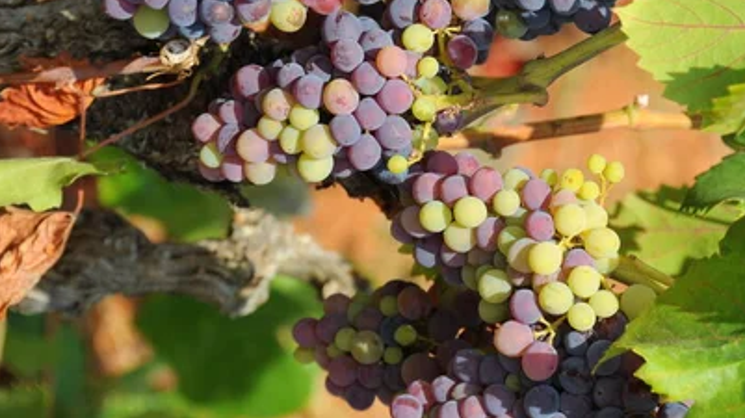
> Estimate the true distance between the leaf stem at 571,129 and the grape stem at 614,34.
Options: 31.1 cm | 18.7 cm | 6.8 cm | 11.3 cm
11.3 cm
> Please tell me the depth of the grape stem at 614,34 as seen from the camera.
Options: 69.7 cm | 36.9 cm
69.7 cm
> What is the depth value of the leaf stem at 571,129?
Options: 80.1 cm | 148.8 cm
80.1 cm
> Measure how far the spot at 366,73 and the spot at 554,249 are from each other.
Options: 9.8 cm | 18.3 cm
9.8 cm
> So is the spot at 366,73 further from the camera than 30 cm, would you say?
Options: Yes | No
Yes
> What distance separates the spot at 19,268 from the camera?
Options: 160.5 cm | 74.8 cm
74.8 cm
